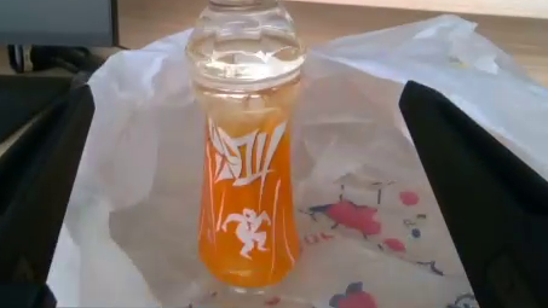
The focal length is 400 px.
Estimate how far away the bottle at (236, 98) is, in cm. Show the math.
Actual size ≈ 5.1 cm
Edges: (198, 101), (295, 95)
Apparent size = √((295 − 198)² + (101 − 95)²) = 97 px
Depth = focal length × actual size ÷ apparent size = 400 × 5.1 ÷ 97 = 21.0 cm
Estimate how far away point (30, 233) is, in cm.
8.0
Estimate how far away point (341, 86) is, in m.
0.281
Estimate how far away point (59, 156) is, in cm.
9.4
